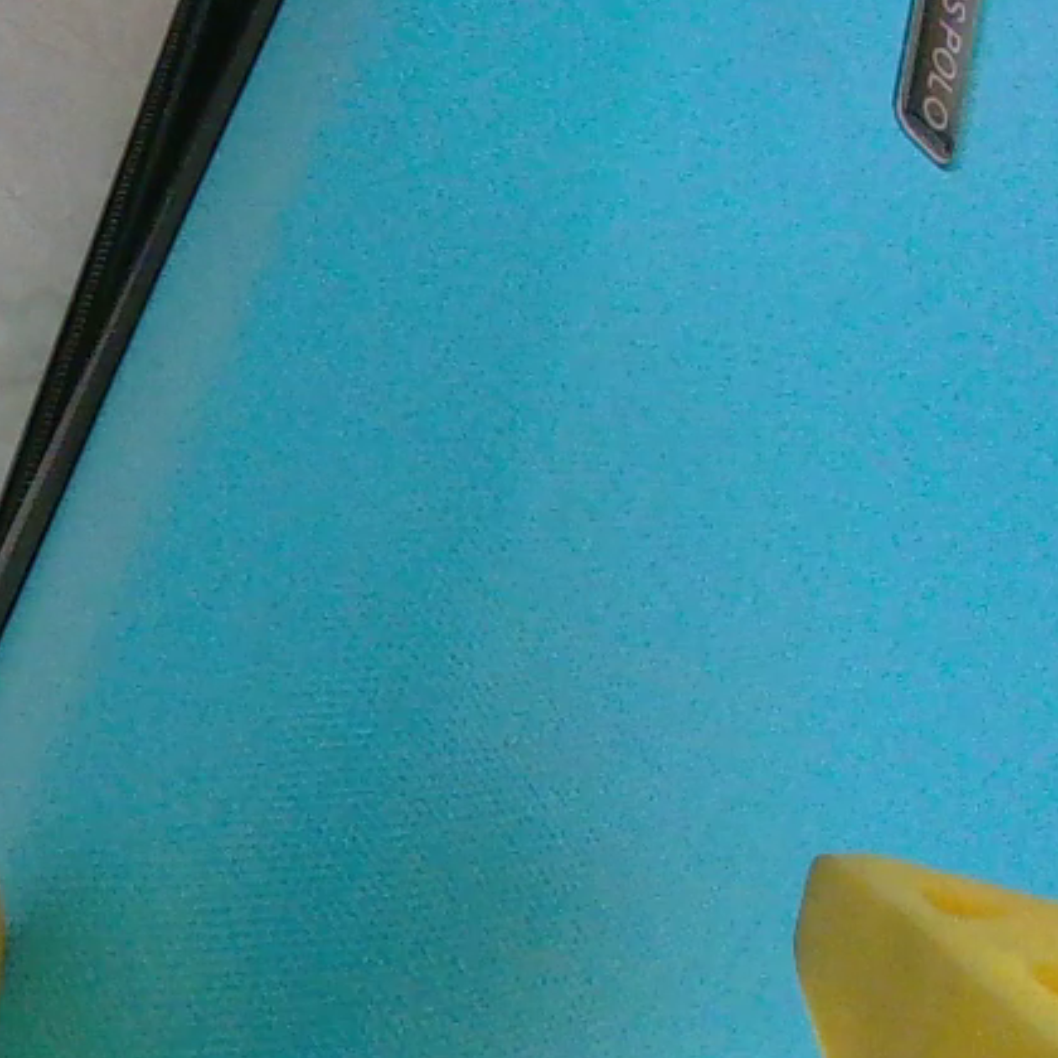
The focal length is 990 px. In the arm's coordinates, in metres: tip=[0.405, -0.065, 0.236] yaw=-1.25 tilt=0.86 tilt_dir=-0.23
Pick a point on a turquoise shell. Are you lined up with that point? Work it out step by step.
Turquoise shell: pixel (610, 560)
Going straight down, the gripper lands at: (358, 900)
Gap right in the picture ≈ 0.033 m
Gap up in the picture ≈ 0.038 m
Picture right, in the arm's axes = (cos(yaw), sin(yaw)) = (cos(-1.25), sin(-1.25)) = (0.315, -0.949)
Picture up, in the arm's axes = (-sin(yaw), cos(yaw)) = (0.949, 0.315)
Move = gap right * picture right + gap up * picture up = 0.033 * (0.315, -0.949) + 0.038 * (0.949, 0.315) = (0.046, -0.019) m
Target = tip + move = (0.405, -0.065) + (0.046, -0.019) = (0.451, -0.084) m
Length of the move = sqrt(0.046^2 + (-0.019)^2) = 0.050 m
Lined up (within 0.02 m)? 0.050 >= 0.02, so no
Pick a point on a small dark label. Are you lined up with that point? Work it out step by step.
Small dark label: pixel (948, 44)
Going straight down, the gripper lands at: (358, 900)
Gap right in the picture ≈ 0.099 m
Gap up in the picture ≈ 0.129 m
Picture right, in the arm's axes = (cos(yaw), sin(yaw)) = (cos(-1.25), sin(-1.25)) = (0.315, -0.949)
Picture up, in the arm's axes = (-sin(yaw), cos(yaw)) = (0.949, 0.315)
Move = gap right * picture right + gap up * picture up = 0.099 * (0.315, -0.949) + 0.129 * (0.949, 0.315) = (0.154, -0.053) m
Target = tip + move = (0.405, -0.065) + (0.154, -0.053) = (0.559, -0.118) m
Length of the move = sqrt(0.154^2 + (-0.053)^2) = 0.163 m
Lined up (within 0.02 m)? 0.163 >= 0.02, so no
